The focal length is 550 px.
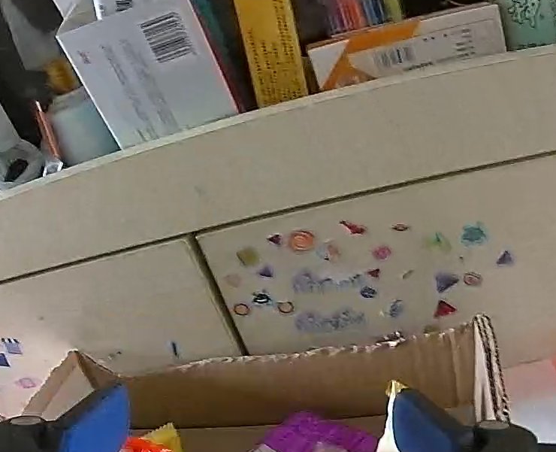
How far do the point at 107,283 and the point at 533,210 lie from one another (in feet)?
0.872

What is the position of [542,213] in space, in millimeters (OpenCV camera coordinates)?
(153, -9, 301)

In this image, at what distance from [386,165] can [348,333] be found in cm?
11.7

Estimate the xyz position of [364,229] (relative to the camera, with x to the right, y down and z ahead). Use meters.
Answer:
(0.049, 0.002, 0.315)

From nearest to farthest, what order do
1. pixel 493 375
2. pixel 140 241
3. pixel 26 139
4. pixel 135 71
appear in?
1. pixel 493 375
2. pixel 135 71
3. pixel 140 241
4. pixel 26 139

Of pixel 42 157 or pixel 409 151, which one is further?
pixel 42 157

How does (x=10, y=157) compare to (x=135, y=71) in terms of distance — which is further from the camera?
(x=10, y=157)

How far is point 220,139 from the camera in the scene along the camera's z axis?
0.296 m

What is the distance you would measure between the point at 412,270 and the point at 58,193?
21.7 centimetres

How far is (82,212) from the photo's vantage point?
12.79 inches

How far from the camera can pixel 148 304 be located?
0.354 m

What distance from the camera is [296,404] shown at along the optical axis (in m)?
0.352

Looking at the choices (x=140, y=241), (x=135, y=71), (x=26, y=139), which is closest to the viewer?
(x=135, y=71)

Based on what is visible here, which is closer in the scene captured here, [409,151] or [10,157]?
[409,151]

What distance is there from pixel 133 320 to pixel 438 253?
0.659ft

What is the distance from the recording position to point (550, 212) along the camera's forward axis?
30.0 cm

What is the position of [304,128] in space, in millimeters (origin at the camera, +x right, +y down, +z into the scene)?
(14, -51, 290)

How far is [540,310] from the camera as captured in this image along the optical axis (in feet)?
1.094

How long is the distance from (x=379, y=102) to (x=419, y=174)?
0.150 feet

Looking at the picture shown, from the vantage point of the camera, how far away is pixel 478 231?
0.310 m

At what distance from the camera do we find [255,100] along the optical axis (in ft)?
1.051

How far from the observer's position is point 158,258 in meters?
0.336

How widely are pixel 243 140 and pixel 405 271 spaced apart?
12.3 centimetres
